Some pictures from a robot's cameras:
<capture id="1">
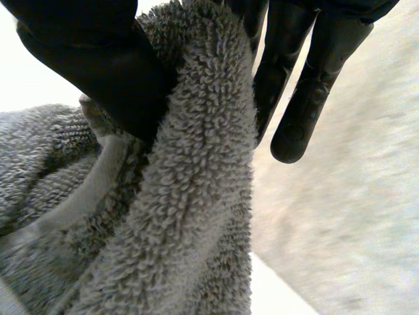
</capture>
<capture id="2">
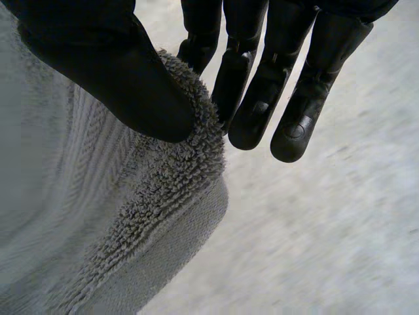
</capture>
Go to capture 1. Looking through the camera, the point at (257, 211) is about 640 mm away.
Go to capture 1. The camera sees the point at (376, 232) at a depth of 501 mm.
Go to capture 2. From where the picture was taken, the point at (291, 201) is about 583 mm away.
